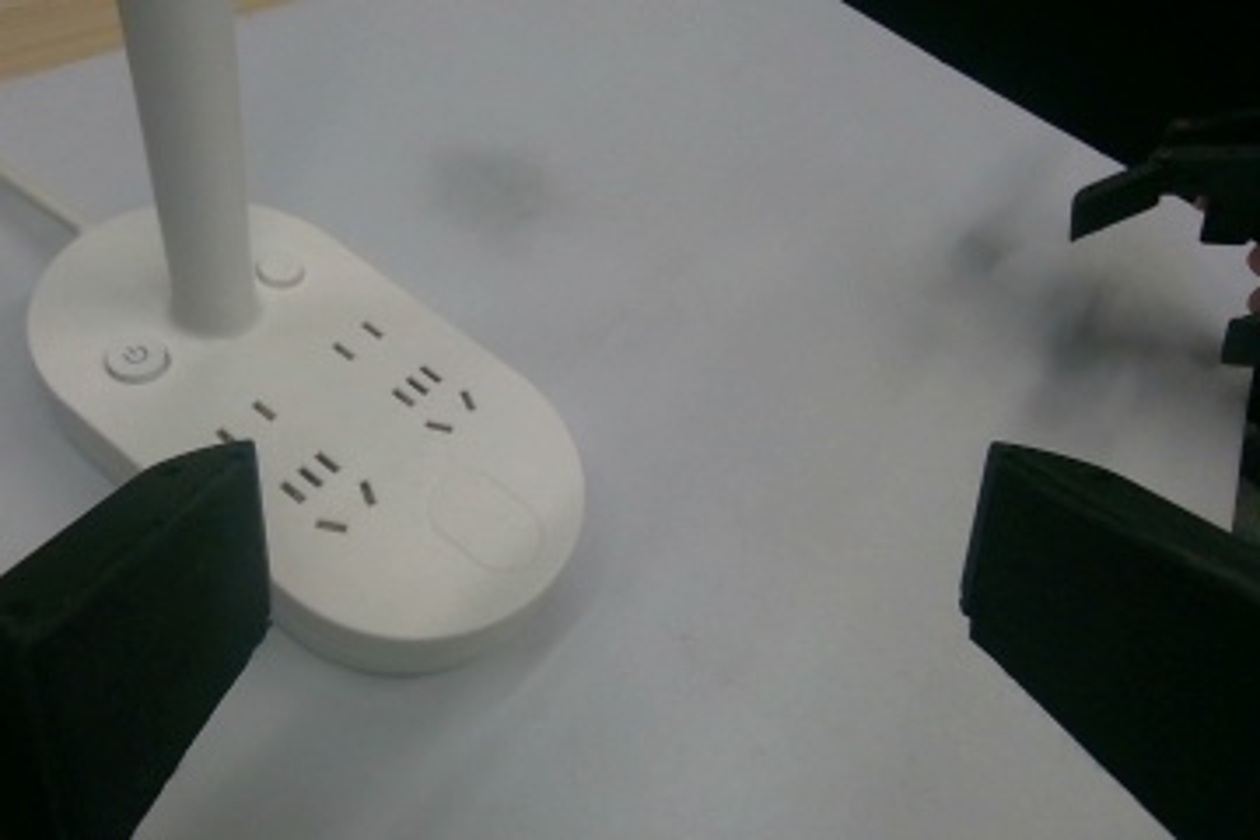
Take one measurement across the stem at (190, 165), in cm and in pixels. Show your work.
Physical size ≈ 2.2 cm
Edges: (150, 172), (244, 156)
Size in the image = √((244 - 150)² + (172 - 156)²) = 95 px
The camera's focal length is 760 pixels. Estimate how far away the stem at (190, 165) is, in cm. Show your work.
Distance = focal length × physical size / size in the image = 760 × 2.2 / 95 = 17.6 cm
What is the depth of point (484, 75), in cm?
38.7
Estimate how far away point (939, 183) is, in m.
0.44
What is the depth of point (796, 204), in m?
0.39
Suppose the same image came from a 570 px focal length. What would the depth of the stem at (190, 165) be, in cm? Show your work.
Distance = focal length × physical size / size in the image = 570 × 2.2 / 95 = 13.2 cm
